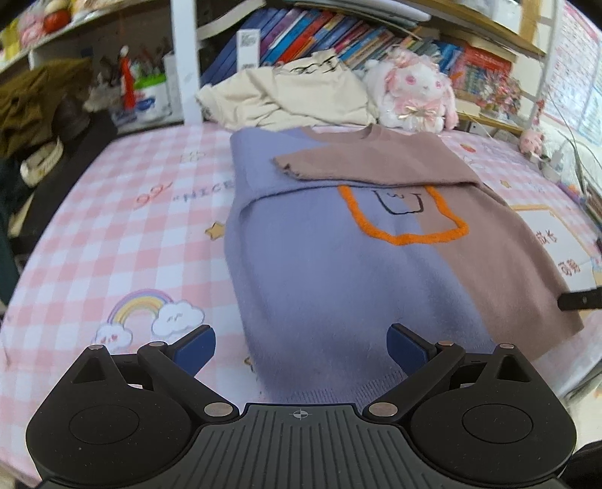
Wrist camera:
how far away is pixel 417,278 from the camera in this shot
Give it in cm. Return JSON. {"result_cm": 23.5}
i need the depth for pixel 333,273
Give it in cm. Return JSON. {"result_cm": 23.9}
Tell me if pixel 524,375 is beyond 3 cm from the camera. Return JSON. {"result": true}
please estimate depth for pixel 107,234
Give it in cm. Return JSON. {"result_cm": 26.4}
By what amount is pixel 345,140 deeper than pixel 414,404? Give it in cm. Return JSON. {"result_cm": 36.5}
